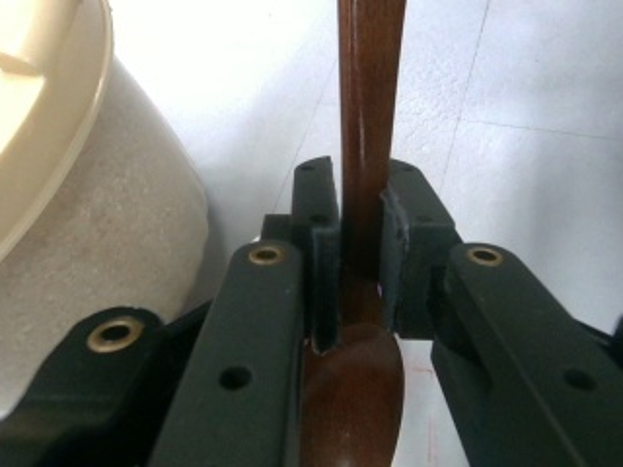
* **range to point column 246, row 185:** 0.268 m
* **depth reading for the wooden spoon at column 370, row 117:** 0.092 m
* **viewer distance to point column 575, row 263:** 0.202 m
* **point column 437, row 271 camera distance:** 0.084 m
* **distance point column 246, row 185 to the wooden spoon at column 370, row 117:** 0.184 m
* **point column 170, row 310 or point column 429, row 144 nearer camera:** point column 170, row 310
